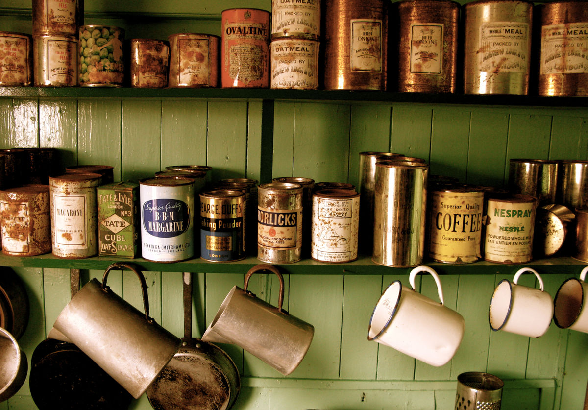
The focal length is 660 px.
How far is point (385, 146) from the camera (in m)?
1.312
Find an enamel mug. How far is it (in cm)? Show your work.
Location: (417, 322)
Edge pixels: (379, 299), (456, 348)
Size in pixels = √((456 - 379)² + (348 - 299)²) = 91 px
Actual size ≈ 14.8 cm
Distance from the camera = focal length · actual size / size in pixels = 660 · 14.8 / 91 = 107.3 cm
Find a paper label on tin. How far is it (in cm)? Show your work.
Location: (366, 45)
Edge pixels: (365, 19), (367, 70)
Size in pixels = √((367 - 365)² + (70 - 19)²) = 51 px
Actual size ≈ 8.4 cm
Distance from the camera = focal length · actual size / size in pixels = 660 · 8.4 / 51 = 108.7 cm
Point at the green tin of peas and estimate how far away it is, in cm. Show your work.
Location: (101, 56)
Edge pixels: (100, 26), (103, 85)
Size in pixels = √((103 - 100)² + (85 - 26)²) = 59 px
Actual size ≈ 10.1 cm
Distance from the camera = focal length · actual size / size in pixels = 660 · 10.1 / 59 = 113.0 cm
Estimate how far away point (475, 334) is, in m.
1.376
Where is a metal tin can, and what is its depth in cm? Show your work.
Location: (74, 215)
Edge pixels: (73, 258), (74, 174)
Size in pixels = √((74 - 73)² + (258 - 174)²) = 84 px
Actual size ≈ 14.1 cm
Distance from the camera = focal length · actual size / size in pixels = 660 · 14.1 / 84 = 110.8 cm
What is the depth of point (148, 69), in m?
1.139
